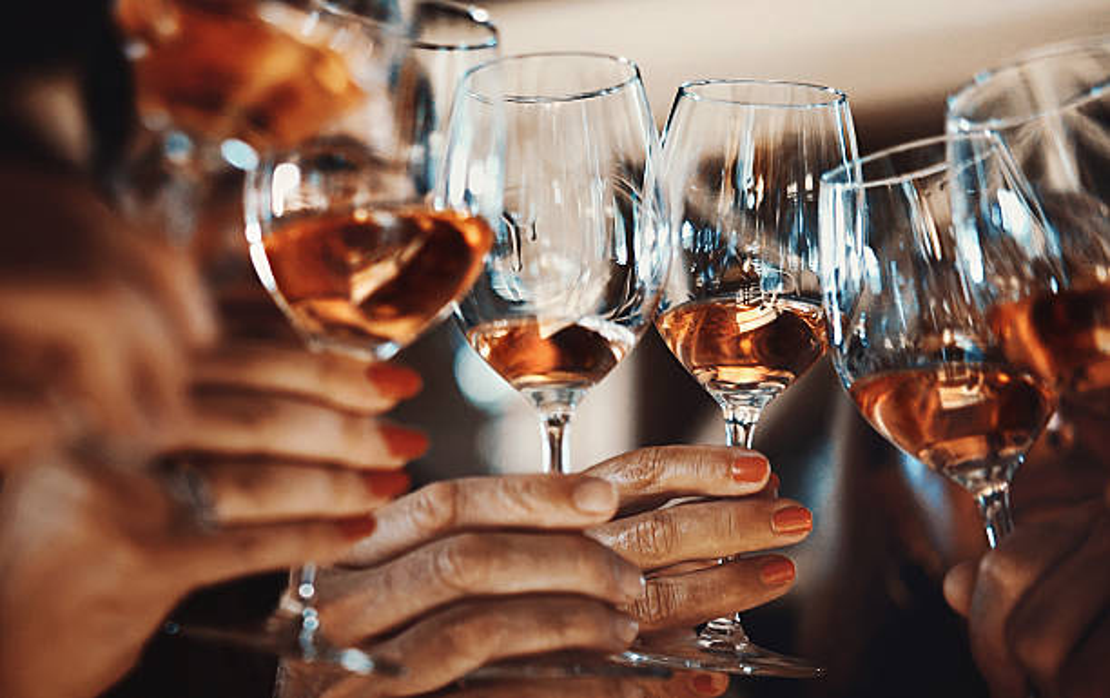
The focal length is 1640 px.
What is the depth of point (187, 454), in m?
0.427
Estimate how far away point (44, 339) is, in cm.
41.6
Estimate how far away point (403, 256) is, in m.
0.465
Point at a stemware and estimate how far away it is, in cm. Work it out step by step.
Location: (749, 271)
Opposite edges: (728, 668), (755, 80)
Size in pixels = √((755 - 728)² + (668 - 80)²) = 589 px
Real size ≈ 22.1 cm
Distance from the camera = focal length · real size / size in pixels = 1640 · 22.1 / 589 = 61.5 cm
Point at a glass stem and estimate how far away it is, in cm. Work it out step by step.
Location: (731, 626)
Opposite edges: (722, 651), (742, 405)
Size in pixels = √((742 - 722)² + (651 - 405)²) = 247 px
Real size ≈ 9.4 cm
Distance from the camera = focal length · real size / size in pixels = 1640 · 9.4 / 247 = 62.4 cm
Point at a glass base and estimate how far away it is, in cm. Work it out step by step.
Location: (289, 644)
Opposite edges: (167, 622), (403, 668)
Size in pixels = √((403 - 167)² + (668 - 622)²) = 240 px
Real size ≈ 6.5 cm
Distance from the camera = focal length · real size / size in pixels = 1640 · 6.5 / 240 = 44.4 cm
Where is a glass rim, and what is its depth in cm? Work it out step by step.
Location: (552, 96)
Opposite edges: (463, 82), (639, 73)
Size in pixels = √((639 - 463)² + (82 - 73)²) = 176 px
Real size ≈ 6.2 cm
Distance from the camera = focal length · real size / size in pixels = 1640 · 6.2 / 176 = 57.8 cm
